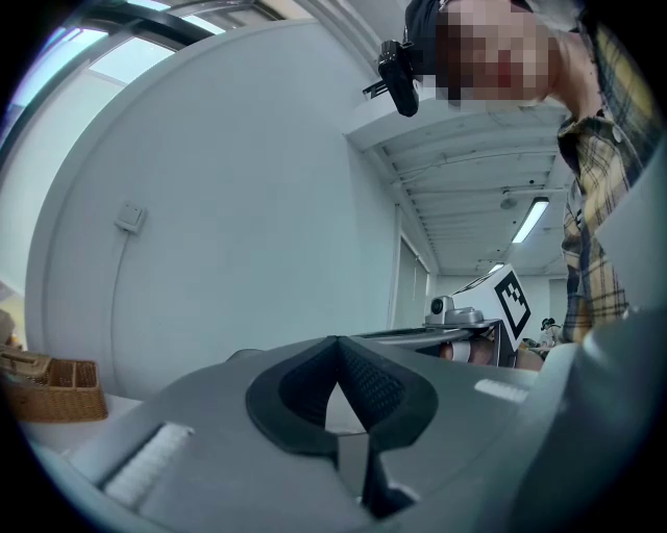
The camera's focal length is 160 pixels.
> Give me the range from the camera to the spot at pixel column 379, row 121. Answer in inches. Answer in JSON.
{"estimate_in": 34.6}
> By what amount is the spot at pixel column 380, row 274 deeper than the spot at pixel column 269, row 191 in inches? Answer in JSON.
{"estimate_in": 31.9}
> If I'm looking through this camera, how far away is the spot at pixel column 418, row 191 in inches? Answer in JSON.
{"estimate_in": 70.5}
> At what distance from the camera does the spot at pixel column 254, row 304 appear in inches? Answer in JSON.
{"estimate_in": 22.4}
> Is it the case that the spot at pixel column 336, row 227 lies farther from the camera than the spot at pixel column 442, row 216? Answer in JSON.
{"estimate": false}
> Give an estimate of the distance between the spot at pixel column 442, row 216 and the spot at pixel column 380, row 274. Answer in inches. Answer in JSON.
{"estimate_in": 65.9}
